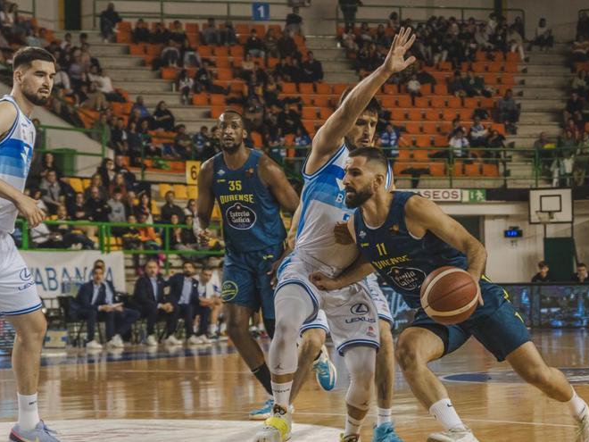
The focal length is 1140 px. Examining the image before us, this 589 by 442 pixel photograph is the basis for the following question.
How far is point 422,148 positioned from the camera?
2762 centimetres

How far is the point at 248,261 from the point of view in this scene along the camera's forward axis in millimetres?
8718

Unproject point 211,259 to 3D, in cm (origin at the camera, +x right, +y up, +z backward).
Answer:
(-154, -72, -2136)

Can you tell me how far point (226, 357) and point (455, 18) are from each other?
73.4 ft

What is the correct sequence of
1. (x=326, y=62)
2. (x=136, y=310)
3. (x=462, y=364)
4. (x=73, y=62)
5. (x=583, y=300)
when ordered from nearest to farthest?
(x=462, y=364)
(x=136, y=310)
(x=583, y=300)
(x=73, y=62)
(x=326, y=62)

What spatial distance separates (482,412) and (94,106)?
783 inches

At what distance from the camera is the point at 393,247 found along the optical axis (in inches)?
243

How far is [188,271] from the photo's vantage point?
20168 mm

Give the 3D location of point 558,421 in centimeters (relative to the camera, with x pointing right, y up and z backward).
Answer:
(181, -137, -786)

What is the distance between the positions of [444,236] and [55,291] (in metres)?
13.5

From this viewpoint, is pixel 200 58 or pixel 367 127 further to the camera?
pixel 200 58

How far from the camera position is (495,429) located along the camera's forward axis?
7.44 metres

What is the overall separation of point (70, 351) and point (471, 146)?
15.2 meters

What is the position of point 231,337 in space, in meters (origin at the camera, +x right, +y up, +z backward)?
(-0.47, -0.88, -8.58)

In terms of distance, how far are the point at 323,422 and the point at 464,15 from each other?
99.0 feet

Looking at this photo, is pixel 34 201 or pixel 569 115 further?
pixel 569 115

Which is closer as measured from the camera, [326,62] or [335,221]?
[335,221]

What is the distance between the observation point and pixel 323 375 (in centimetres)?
881

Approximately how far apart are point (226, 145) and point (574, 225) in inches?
888

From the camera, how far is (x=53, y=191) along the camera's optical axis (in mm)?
20224

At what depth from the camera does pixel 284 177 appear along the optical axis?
8812mm

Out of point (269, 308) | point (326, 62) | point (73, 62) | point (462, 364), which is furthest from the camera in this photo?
point (326, 62)

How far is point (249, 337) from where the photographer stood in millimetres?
8663
